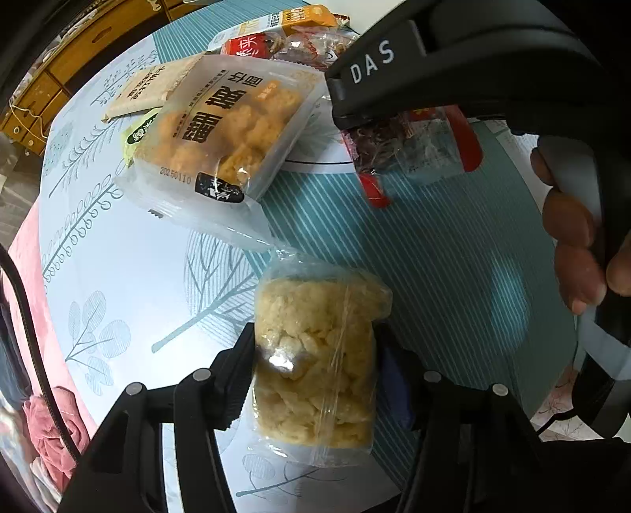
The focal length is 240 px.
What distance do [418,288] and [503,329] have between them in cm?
8.3

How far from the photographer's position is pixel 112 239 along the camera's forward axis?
5.18 inches

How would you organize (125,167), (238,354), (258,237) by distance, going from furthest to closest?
(125,167) → (258,237) → (238,354)

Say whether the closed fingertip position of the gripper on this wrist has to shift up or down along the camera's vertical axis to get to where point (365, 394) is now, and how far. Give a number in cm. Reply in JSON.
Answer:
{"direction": "down", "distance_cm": 2.2}

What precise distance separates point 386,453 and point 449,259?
135 mm

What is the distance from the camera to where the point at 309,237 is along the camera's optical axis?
0.135m

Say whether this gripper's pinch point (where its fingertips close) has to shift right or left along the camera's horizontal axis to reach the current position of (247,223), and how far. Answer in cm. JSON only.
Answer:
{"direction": "left", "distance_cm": 3.0}

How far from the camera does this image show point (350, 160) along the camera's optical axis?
0.142 metres

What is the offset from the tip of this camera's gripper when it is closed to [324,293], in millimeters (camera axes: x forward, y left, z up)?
(-27, -4, 24)

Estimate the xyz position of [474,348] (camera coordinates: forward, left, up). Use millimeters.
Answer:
(131, -107, -54)

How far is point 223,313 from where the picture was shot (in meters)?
0.129

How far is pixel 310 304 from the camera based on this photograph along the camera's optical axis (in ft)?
0.335

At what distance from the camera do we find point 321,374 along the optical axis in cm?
9.6

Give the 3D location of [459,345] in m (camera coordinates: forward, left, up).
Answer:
(0.131, -0.093, -0.050)

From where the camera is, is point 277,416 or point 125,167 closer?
point 277,416

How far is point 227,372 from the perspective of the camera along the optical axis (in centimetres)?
7.8

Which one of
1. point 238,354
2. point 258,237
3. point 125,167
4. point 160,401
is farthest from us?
point 125,167

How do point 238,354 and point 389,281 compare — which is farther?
point 389,281

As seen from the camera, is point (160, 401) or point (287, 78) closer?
point (160, 401)

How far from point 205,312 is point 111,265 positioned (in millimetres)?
87

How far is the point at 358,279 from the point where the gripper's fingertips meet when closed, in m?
0.041

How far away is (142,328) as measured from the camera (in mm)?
126

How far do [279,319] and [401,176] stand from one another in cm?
11.5

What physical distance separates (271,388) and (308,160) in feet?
0.422

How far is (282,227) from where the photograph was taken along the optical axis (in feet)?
0.445

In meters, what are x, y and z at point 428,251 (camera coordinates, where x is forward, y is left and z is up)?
(0.137, -0.069, 0.010)

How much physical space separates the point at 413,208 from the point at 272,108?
101 millimetres
